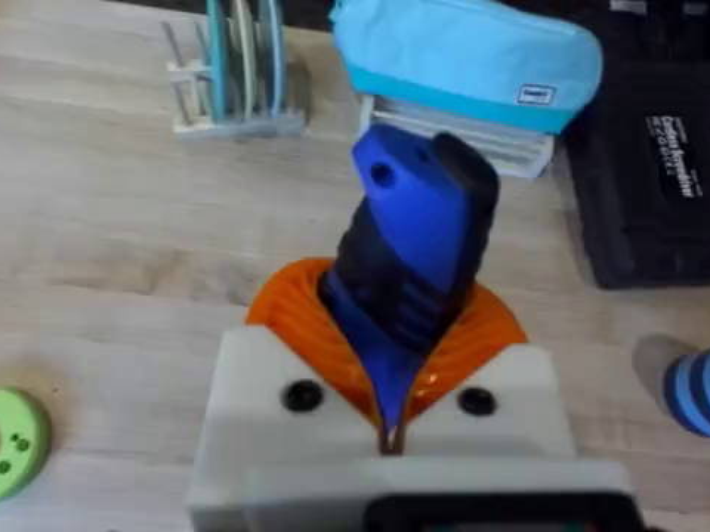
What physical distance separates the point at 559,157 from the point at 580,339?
0.637ft

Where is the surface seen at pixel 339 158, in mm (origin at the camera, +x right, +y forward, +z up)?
(-15, 544, 108)

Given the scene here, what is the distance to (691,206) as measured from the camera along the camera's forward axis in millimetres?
481

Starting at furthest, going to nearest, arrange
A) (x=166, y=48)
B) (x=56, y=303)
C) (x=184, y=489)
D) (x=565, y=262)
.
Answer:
(x=166, y=48) > (x=565, y=262) > (x=56, y=303) > (x=184, y=489)

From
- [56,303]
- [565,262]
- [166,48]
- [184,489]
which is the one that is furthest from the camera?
[166,48]

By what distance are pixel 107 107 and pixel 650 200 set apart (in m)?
0.528

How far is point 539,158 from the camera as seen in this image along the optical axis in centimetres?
51.8

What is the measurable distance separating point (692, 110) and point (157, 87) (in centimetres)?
53.5

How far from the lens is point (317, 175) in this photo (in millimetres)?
537

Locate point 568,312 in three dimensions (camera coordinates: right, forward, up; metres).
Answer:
(0.203, 0.507, -0.044)

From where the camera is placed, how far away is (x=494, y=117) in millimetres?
494

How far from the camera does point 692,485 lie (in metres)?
0.462

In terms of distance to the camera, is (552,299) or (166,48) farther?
(166,48)

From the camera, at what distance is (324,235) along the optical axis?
51.7 cm

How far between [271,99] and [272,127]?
0.035 m

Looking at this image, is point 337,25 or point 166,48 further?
point 166,48

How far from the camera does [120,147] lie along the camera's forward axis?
0.534 metres

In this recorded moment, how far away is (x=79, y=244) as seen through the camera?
50.0 centimetres

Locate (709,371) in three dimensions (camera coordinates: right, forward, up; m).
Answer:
(0.290, 0.432, -0.087)

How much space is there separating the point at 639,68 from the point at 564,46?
0.483 ft

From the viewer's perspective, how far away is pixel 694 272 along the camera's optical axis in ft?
1.557

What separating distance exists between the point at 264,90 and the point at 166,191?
0.442 feet
